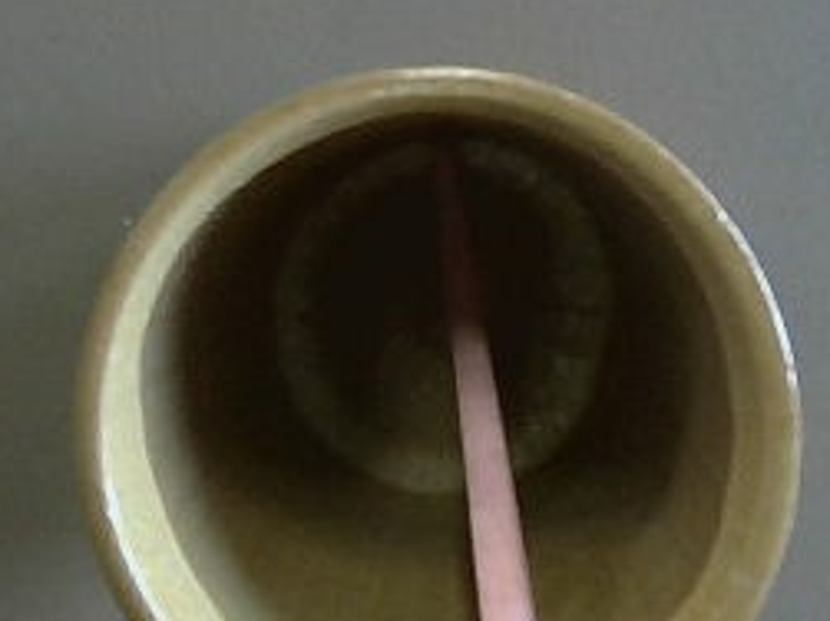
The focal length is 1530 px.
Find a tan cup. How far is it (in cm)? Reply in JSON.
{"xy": [269, 414], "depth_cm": 28.3}
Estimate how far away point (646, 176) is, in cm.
17.3
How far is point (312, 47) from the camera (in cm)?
30.3
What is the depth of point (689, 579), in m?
0.182
